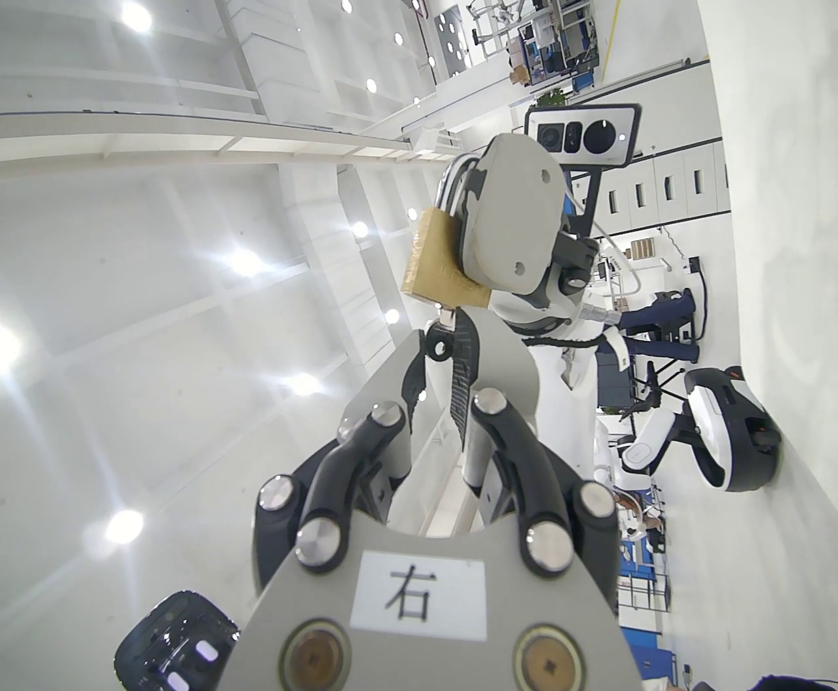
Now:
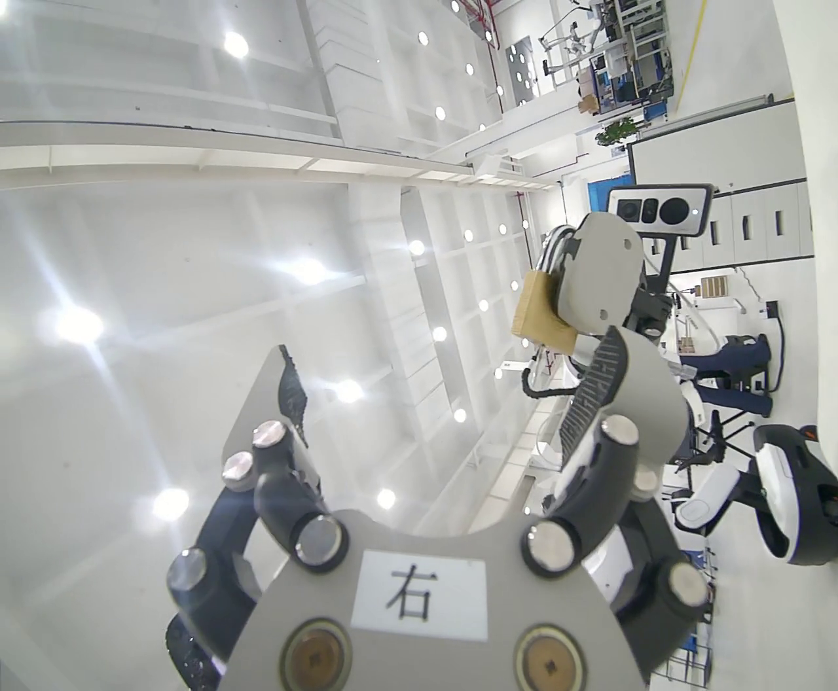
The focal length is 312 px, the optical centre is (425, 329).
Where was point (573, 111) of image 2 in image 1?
[505, 82]
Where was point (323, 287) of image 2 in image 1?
[262, 278]
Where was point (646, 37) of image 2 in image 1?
[571, 6]
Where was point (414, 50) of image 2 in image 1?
[338, 18]
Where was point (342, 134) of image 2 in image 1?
[266, 110]
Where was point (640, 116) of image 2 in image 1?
[569, 87]
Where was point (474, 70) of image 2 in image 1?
[404, 39]
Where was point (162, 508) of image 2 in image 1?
[115, 532]
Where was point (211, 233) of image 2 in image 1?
[127, 229]
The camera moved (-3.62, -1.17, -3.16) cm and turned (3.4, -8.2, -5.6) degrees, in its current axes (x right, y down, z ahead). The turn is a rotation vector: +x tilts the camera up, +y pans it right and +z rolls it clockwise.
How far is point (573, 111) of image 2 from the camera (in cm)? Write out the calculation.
Same point in image 1: (505, 82)
Lens distortion: too large to triangulate
Depth by eye ≈ 497.1 cm
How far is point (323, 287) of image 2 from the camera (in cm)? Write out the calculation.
Same point in image 1: (262, 278)
Lens distortion: small
Without the rotation = (262, 278) rotated by (-3.4, 8.2, 5.6) degrees = (321, 287)
Shift in x = 321 - 323 = -2 px, too small to triangulate
Depth by eye ≈ 409.6 cm
